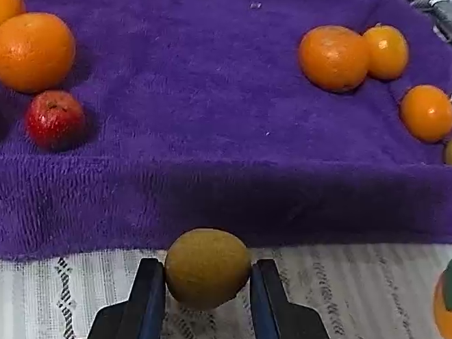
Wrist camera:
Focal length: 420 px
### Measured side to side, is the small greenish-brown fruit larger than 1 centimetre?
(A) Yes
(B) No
A

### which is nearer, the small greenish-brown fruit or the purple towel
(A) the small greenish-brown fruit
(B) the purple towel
A

